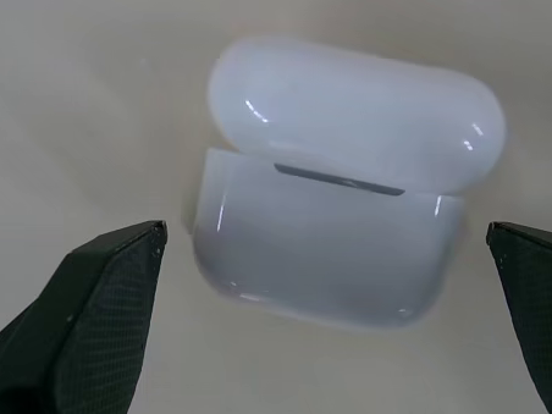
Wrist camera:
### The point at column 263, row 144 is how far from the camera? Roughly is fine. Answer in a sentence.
The point at column 263, row 144 sits 7 cm from the camera.

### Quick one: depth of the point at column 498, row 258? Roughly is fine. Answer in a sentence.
From the viewpoint of this photo, the point at column 498, row 258 is 9 cm away.

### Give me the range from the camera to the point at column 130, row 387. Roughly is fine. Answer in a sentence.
The point at column 130, row 387 is at a depth of 8 cm.

